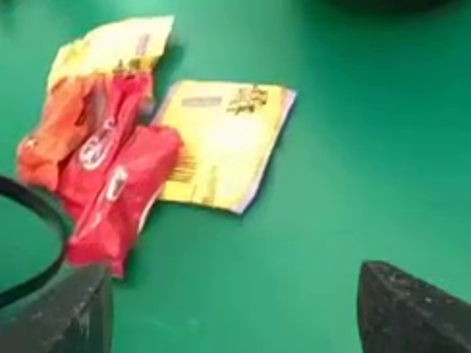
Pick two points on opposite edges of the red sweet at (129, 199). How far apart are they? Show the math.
Physical size ≈ 2.6 cm
Opposite edges: (104, 187), (149, 209)
Size in pixels = √((149 - 104)² + (209 - 187)²) = 50 px
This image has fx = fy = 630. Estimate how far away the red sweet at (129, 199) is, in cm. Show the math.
Depth = focal length × physical size / size in pixels = 630 × 2.6 / 50 = 32.8 cm
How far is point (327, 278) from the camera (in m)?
0.279
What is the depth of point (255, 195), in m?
0.317
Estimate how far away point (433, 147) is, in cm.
29.4
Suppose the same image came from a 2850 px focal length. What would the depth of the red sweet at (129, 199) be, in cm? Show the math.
Depth = focal length × physical size / size in pixels = 2850 × 2.6 / 50 = 148.2 cm
